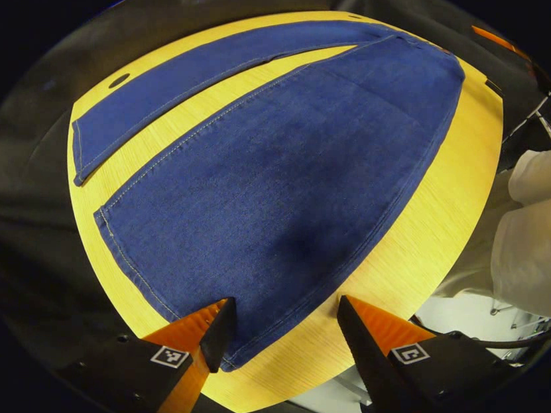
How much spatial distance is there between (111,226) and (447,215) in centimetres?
31.6

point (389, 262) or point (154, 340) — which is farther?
point (389, 262)

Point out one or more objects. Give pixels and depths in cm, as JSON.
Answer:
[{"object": "yellow wooden table", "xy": [429, 220], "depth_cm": 14.7}]

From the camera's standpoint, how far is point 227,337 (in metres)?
0.110

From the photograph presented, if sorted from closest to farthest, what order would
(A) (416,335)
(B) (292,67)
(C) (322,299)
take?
(A) (416,335) < (C) (322,299) < (B) (292,67)

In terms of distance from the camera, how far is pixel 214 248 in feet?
0.482

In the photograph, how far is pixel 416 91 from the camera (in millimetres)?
188

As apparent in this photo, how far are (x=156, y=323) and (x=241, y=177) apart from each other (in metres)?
0.160

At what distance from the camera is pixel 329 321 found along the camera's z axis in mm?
131

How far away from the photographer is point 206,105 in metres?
0.203

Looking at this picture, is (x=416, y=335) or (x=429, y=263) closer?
(x=416, y=335)

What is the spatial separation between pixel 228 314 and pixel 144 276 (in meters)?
0.084

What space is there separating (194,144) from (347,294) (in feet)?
0.635

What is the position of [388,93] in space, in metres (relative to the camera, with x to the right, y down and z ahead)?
(0.128, -0.152, 0.187)

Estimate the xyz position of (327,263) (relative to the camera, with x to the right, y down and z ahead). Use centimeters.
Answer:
(3.7, 4.5, 14.0)

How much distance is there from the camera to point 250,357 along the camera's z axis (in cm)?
12.1

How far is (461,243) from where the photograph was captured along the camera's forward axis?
0.139 meters

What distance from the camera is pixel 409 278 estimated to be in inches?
5.33
